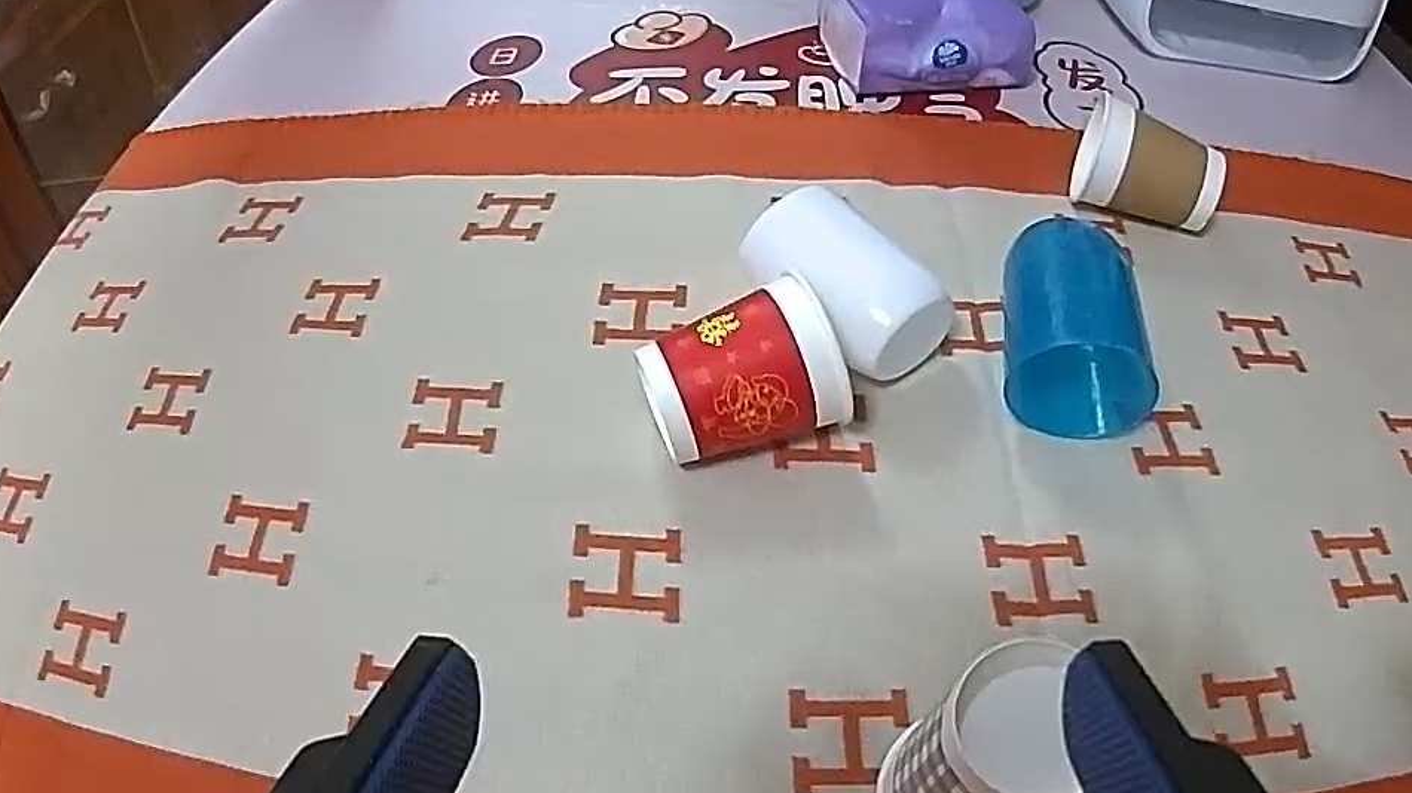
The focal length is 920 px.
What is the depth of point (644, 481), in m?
0.406
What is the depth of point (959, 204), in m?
0.548
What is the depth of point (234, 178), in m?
0.549
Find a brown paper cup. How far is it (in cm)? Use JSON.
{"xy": [1140, 170], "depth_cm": 51.0}
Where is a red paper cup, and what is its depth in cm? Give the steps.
Pixel: (752, 370)
Edge pixels: (648, 404), (836, 341)
Apparent size = sqrt((836 - 648)**2 + (404 - 341)**2) = 198 px
True size ~ 8.2 cm
Distance from the camera = focal length * true size / apparent size = 920 * 8.2 / 198 = 38.1 cm
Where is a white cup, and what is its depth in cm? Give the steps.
Pixel: (885, 303)
Edge pixels: (770, 206), (929, 355)
Apparent size = sqrt((929 - 770)**2 + (355 - 206)**2) = 218 px
True size ~ 10.7 cm
Distance from the camera = focal length * true size / apparent size = 920 * 10.7 / 218 = 45.2 cm
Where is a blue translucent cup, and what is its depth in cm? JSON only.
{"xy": [1075, 324], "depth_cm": 40.0}
